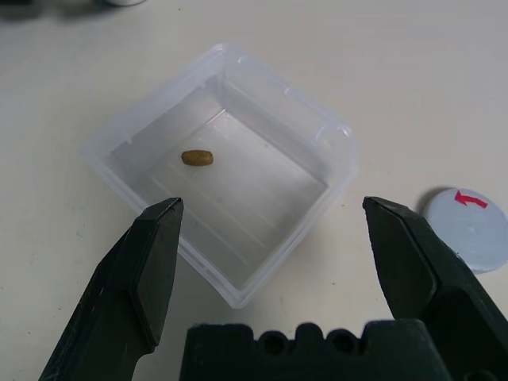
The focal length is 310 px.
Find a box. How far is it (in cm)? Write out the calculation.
Position in the image: (317, 139)
Opposite edges: (159, 88), (306, 233)
Span in pixels = √((306 - 159)² + (233 - 88)²) = 206 px
Real span ≈ 12.3 cm
Depth = focal length · real span / span in pixels = 310 · 12.3 / 206 = 18.5 cm
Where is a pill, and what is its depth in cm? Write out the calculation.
Position in the image: (197, 157)
Opposite edges: (181, 158), (213, 158)
Span in pixels = 213 - 181 = 32 px
Real span ≈ 2.0 cm
Depth = focal length · real span / span in pixels = 310 · 2.0 / 32 = 19.4 cm
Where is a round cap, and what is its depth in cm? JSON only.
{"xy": [468, 230], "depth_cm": 17.9}
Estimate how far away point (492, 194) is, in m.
0.195
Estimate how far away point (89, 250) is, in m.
0.175
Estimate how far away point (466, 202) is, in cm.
18.4
